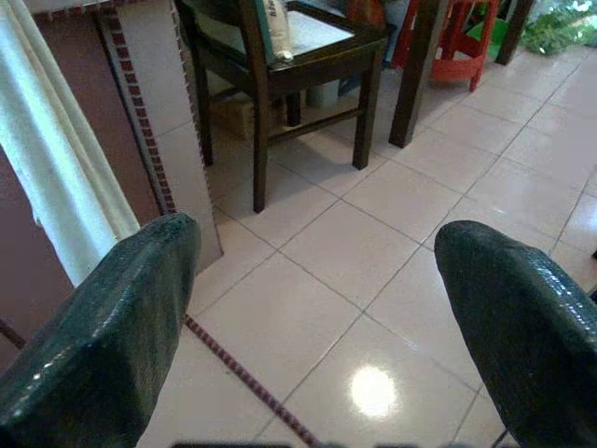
- Which of the spot at pixel (90,189) and the spot at pixel (315,390) is at the greater distance from the camera?
Options: the spot at pixel (90,189) | the spot at pixel (315,390)
- the spot at pixel (315,390)
- Which of the spot at pixel (238,75) and the spot at pixel (562,273) is at the greater distance from the camera?
Options: the spot at pixel (562,273) | the spot at pixel (238,75)
- the spot at pixel (238,75)
- Which of the spot at pixel (18,113) and the spot at pixel (229,303) is at the greater distance from the camera?
Options: the spot at pixel (18,113) | the spot at pixel (229,303)
- the spot at pixel (229,303)
- Distance of the spot at pixel (200,51) from the lens?
Options: 38.9 inches | 58.9 inches | 89.4 inches | 135.5 inches
- 38.9 inches
- Between the spot at pixel (90,189) and the spot at pixel (562,273), how far is it?
Options: 59.9 inches | 35.9 inches | 12.9 inches | 21.5 inches
- 21.5 inches
- Give the 3D distance separating the spot at pixel (18,113) and the spot at pixel (229,303).
Options: 11.9 inches | 23.9 inches | 48.1 inches
- 23.9 inches
